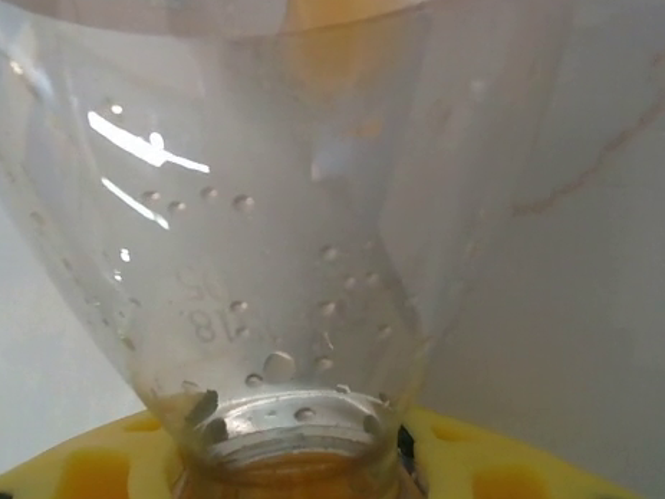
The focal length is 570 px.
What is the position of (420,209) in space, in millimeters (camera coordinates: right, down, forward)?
(14, -7, 93)

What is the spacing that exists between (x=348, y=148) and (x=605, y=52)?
0.041m

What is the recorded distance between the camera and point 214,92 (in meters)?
0.098

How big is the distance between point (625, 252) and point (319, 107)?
2.08 inches

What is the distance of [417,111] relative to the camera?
0.093m

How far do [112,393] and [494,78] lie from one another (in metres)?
0.098

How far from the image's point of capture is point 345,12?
0.310ft

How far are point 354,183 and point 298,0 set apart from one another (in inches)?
1.35

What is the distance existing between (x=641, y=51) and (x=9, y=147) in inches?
4.75

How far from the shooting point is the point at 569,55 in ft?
0.287

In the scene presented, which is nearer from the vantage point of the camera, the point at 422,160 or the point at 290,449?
the point at 290,449

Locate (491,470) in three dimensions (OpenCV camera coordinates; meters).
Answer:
(0.020, 0.028, 0.073)

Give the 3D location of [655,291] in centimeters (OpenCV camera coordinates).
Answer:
(4.8, 0.6, 8.8)

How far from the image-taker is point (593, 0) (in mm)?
86

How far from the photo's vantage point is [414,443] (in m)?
0.079

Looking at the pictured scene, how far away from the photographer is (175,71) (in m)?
0.102

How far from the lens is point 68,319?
0.121 metres

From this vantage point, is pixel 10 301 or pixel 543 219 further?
pixel 10 301

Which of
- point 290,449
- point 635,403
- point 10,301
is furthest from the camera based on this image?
point 10,301

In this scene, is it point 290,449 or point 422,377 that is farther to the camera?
point 422,377

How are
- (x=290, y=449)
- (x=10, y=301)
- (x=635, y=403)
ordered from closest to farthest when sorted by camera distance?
(x=290, y=449), (x=635, y=403), (x=10, y=301)

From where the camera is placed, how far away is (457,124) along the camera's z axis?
0.092 m

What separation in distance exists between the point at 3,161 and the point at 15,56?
0.023 metres
